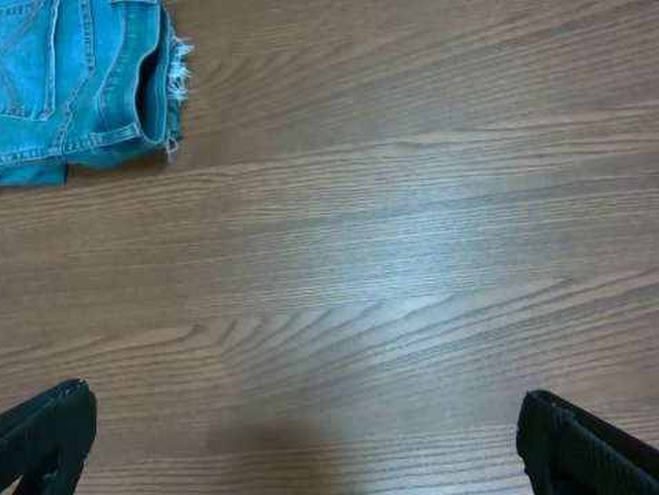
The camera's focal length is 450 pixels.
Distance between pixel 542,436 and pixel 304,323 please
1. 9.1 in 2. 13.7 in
2

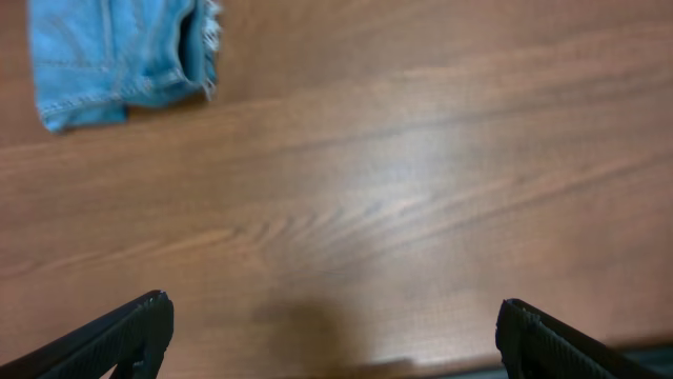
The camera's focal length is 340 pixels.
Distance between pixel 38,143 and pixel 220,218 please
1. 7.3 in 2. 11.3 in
2

